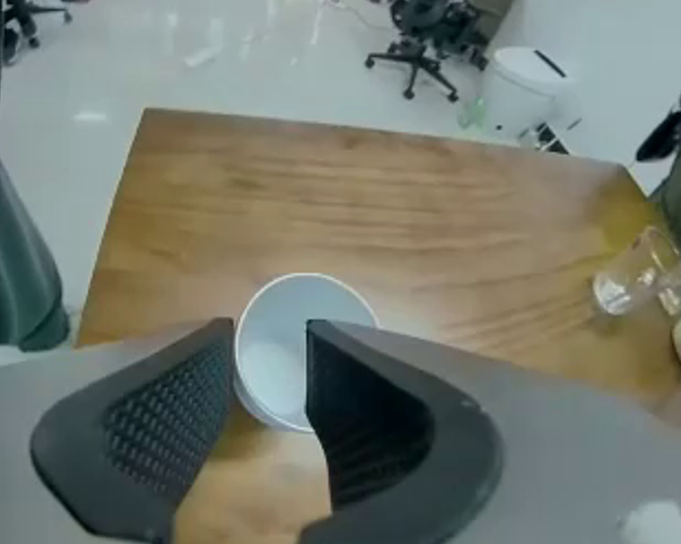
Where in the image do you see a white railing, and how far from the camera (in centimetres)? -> no white railing visible
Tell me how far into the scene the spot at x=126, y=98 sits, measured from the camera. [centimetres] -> 123.2 centimetres
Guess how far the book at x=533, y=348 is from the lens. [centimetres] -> book not found
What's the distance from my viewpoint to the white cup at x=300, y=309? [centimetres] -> 20.2 centimetres
